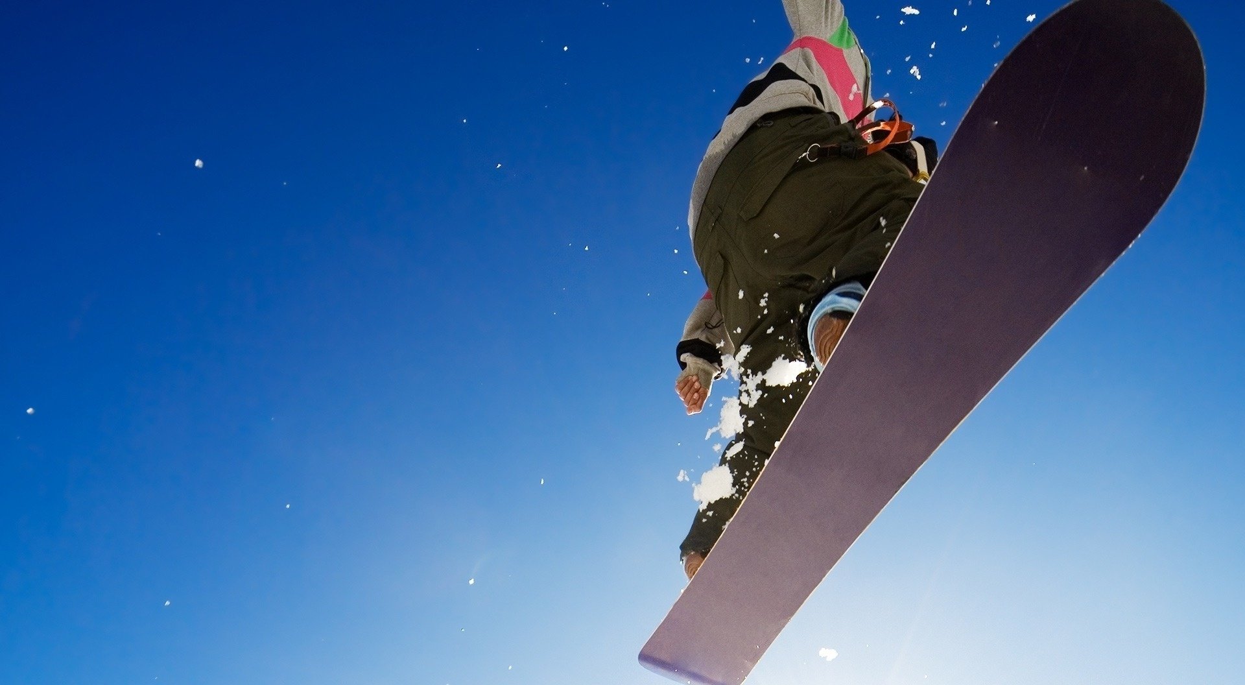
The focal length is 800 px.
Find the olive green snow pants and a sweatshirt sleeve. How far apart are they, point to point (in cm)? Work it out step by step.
Olive green snow pants: pixel (784, 272), depth: about 127.7 cm
Sweatshirt sleeve: pixel (705, 334), depth: about 172.2 cm
Gap across the image: about 12.4 cm
Depth gap = 172.2 - 127.7 = 44.5 cm
Total distance = sqrt(gap across the image^2 + depth gap^2) = sqrt(12.4^2 + 44.5^2) = 46.2 cm
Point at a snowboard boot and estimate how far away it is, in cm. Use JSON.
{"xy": [832, 319], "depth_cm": 113.5}
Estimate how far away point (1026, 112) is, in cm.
102.7
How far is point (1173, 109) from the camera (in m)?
0.981
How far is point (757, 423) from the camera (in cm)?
148.2
